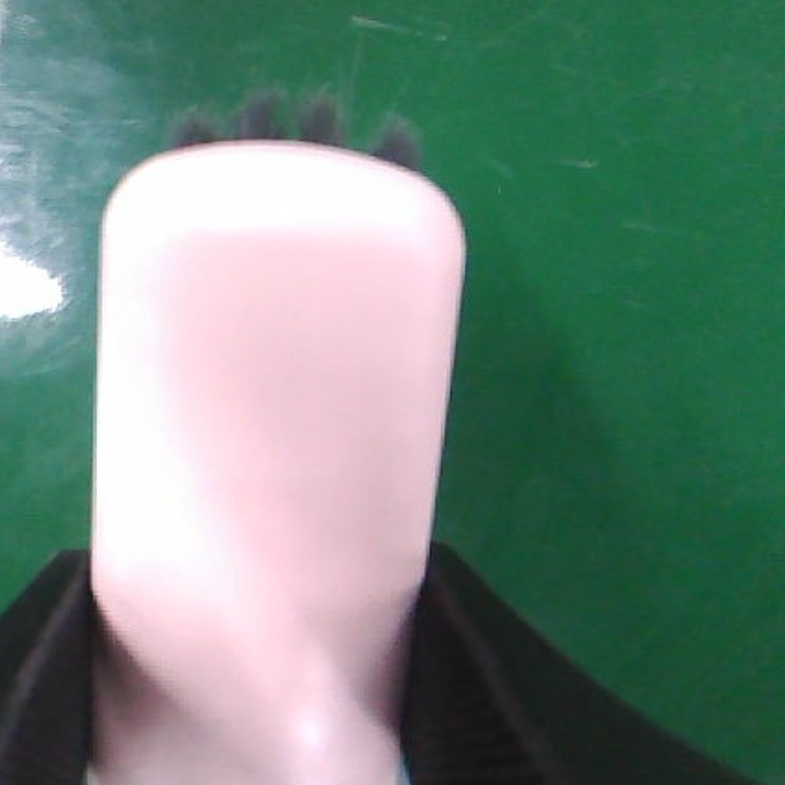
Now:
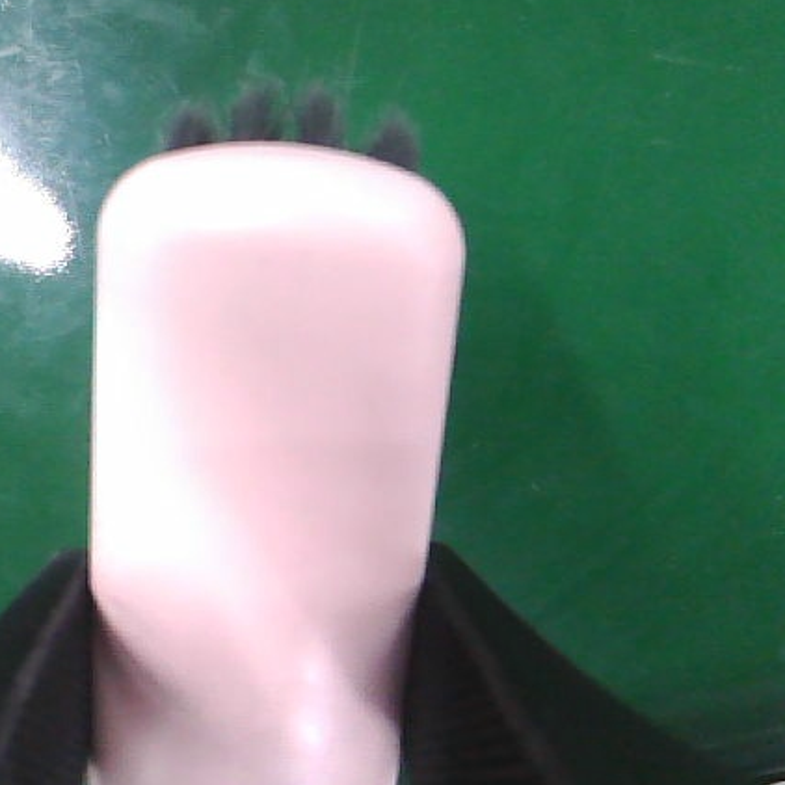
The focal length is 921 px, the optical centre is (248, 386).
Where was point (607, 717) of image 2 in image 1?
on the gripper
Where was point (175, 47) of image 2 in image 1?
hidden
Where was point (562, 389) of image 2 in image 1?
[536, 532]
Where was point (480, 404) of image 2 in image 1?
[459, 546]
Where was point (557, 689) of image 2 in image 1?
on the gripper
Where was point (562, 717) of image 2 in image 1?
on the gripper
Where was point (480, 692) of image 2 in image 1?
on the gripper
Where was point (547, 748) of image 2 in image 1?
on the gripper
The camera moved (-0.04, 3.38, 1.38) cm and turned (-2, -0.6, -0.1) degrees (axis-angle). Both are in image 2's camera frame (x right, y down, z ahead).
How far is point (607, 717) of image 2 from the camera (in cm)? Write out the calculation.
Same point in image 1: it moves with the camera, so can't triangulate
Estimated depth ≈ 8.6 cm
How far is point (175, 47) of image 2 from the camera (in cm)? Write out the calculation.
Same point in image 1: hidden, so can't triangulate
Estimated depth ≈ 25.6 cm
